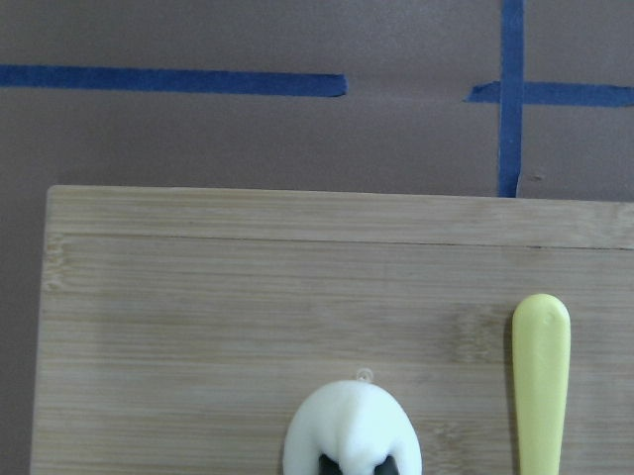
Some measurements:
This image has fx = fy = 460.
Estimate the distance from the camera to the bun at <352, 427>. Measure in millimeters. 151
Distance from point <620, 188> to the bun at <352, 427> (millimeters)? 152
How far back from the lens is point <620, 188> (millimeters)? 197
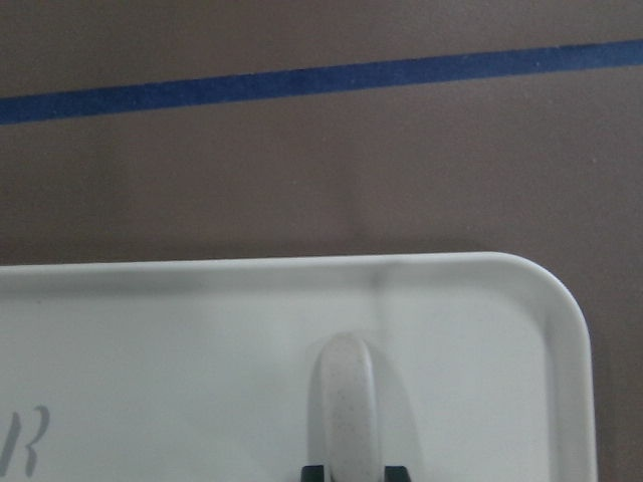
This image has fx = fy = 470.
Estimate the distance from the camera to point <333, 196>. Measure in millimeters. 172
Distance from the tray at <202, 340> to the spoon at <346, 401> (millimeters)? 55
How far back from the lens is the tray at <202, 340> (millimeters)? 165
